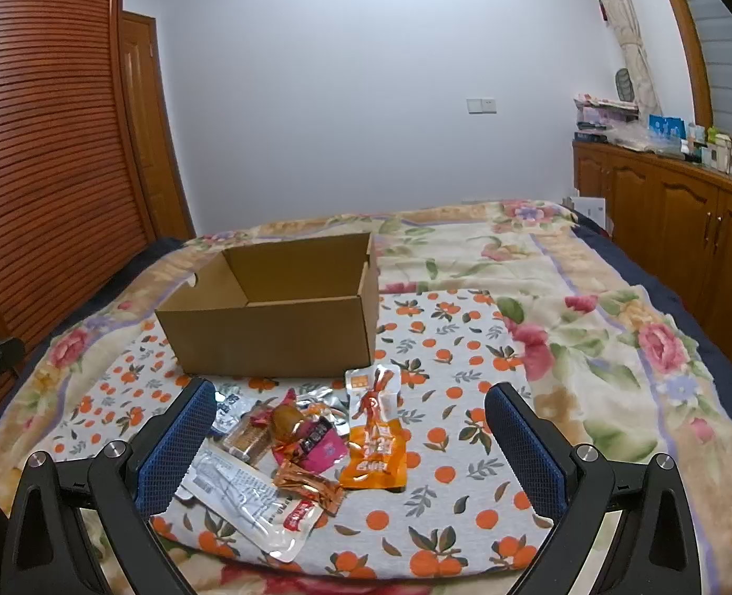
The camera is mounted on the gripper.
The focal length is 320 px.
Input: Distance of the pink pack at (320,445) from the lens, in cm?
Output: The depth is 31.7 centimeters.
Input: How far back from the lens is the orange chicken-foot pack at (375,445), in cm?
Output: Roughly 30.7 centimeters.
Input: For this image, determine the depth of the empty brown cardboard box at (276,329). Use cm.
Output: Estimated at 39.2 centimeters.
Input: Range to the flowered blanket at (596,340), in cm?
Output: Estimated at 42.7 centimeters.
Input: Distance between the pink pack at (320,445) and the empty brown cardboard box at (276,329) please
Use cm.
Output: My estimate is 15.4 centimeters.
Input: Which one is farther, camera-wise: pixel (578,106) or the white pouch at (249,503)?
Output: Pixel (578,106), I'd say.
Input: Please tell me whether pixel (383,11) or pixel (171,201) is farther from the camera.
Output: Pixel (171,201) is further away.
